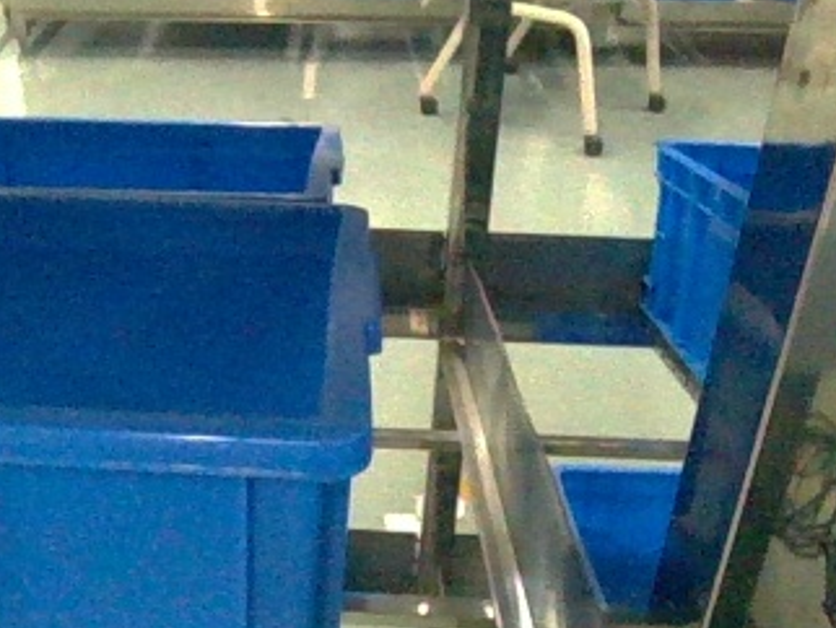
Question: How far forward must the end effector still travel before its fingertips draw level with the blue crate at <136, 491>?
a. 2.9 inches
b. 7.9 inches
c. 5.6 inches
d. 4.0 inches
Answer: b

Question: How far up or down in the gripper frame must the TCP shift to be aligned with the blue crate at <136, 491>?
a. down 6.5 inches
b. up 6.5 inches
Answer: a

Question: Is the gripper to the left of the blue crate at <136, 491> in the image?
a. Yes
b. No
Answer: b

